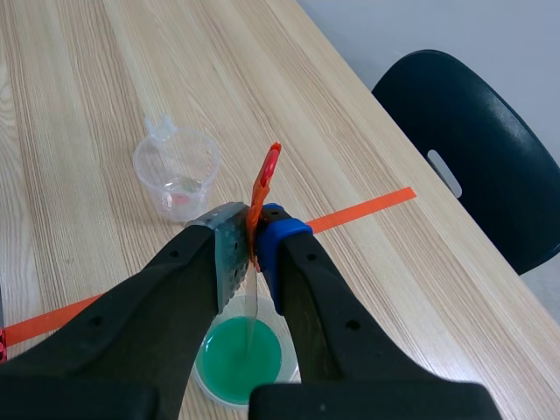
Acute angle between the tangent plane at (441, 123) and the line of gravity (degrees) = 18
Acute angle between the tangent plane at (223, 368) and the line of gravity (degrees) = 80
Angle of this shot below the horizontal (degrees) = 58
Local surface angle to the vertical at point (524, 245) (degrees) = 31
